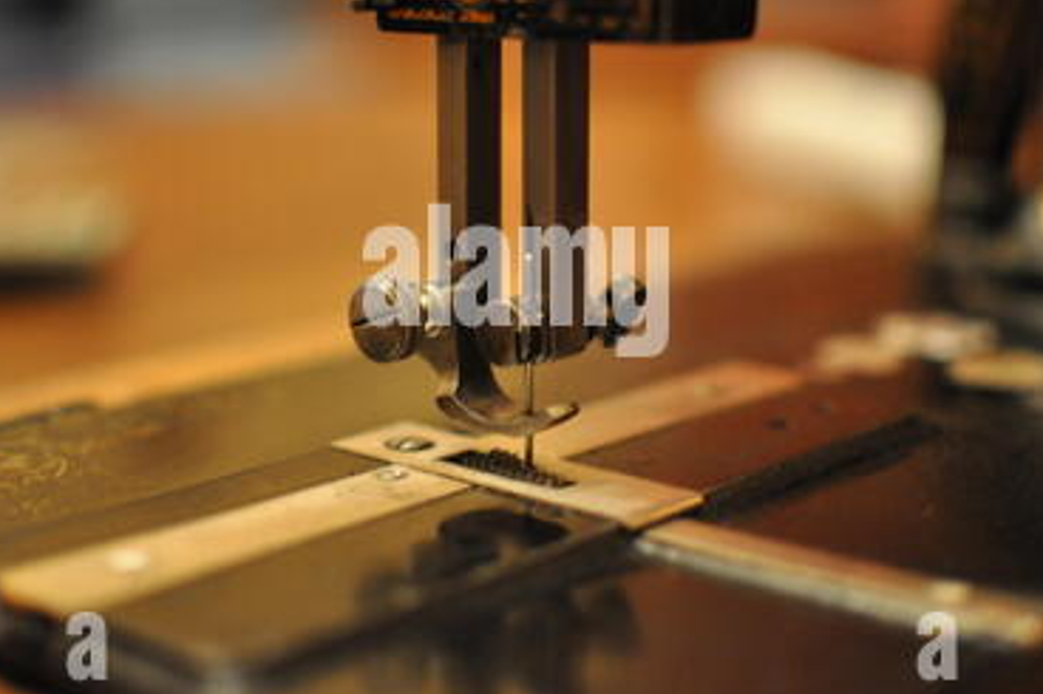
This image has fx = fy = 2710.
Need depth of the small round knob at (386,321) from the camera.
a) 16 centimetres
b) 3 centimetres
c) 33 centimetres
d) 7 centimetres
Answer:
c
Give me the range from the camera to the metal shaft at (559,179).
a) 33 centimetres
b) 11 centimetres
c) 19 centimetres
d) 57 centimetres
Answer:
a
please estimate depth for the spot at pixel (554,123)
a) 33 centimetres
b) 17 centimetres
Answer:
a
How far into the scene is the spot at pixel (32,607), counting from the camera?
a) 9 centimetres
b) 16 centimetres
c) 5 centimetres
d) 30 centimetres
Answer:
d
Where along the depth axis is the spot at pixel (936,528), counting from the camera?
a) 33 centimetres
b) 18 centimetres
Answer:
a
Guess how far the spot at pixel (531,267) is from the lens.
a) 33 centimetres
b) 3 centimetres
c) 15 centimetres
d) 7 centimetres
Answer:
a
